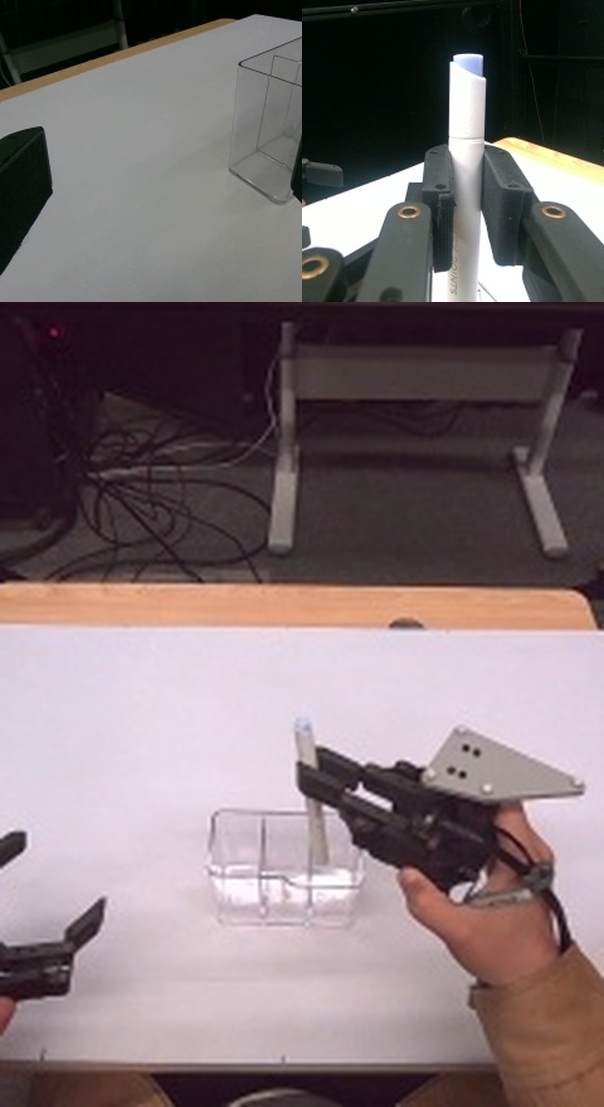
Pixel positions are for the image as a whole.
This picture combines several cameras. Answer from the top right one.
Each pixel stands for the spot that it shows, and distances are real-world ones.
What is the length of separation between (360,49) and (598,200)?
2.836 ft

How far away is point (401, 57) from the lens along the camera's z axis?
105.0cm

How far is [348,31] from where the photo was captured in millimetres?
904

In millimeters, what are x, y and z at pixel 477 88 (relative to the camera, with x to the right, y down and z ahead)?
(8, -21, 95)

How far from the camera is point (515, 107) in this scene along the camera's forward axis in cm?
145.6

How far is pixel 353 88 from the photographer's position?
0.95m

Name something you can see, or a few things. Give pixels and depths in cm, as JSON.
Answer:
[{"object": "pen", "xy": [466, 126], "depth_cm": 9.7}]

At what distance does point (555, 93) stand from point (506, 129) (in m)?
0.41

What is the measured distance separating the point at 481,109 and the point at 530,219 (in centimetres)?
4.2

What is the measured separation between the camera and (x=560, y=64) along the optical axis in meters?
1.29

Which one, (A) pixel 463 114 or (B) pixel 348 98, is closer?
(A) pixel 463 114

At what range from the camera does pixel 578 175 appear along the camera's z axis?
53.6cm

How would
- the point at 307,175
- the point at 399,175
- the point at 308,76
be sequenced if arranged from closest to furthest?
the point at 307,175, the point at 399,175, the point at 308,76

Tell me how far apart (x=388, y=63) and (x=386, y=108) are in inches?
6.70

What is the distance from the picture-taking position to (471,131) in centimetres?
9.7

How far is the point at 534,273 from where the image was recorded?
0.244 ft

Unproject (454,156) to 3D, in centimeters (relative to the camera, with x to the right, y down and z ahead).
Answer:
(0.1, 0.2, 9.9)

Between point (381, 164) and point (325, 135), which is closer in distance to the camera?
point (325, 135)
